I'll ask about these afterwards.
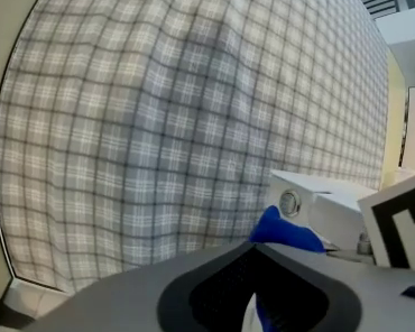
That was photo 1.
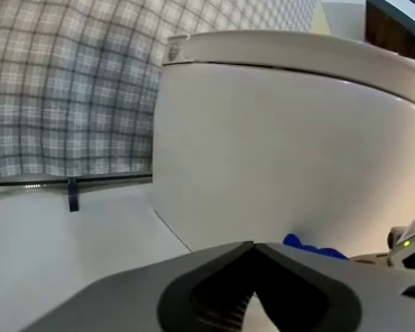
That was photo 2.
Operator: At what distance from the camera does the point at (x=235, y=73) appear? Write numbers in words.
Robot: Twenty-five centimetres.
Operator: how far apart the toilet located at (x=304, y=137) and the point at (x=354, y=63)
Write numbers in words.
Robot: Eleven centimetres.
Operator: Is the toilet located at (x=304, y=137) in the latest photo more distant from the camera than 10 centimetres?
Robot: Yes.
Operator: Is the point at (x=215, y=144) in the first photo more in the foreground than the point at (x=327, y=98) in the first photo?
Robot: Yes.
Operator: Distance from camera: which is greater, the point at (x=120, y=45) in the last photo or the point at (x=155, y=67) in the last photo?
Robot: The point at (x=155, y=67) in the last photo.
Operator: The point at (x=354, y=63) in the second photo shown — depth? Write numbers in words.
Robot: Thirteen centimetres.
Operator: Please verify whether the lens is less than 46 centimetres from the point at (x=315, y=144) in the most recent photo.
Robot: Yes.
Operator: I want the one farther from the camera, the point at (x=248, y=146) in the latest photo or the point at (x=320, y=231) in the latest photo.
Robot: The point at (x=248, y=146) in the latest photo.
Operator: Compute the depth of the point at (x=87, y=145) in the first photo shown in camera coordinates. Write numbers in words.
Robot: Thirty-four centimetres.
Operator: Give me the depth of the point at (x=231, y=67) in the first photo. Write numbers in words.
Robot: Thirty-nine centimetres.
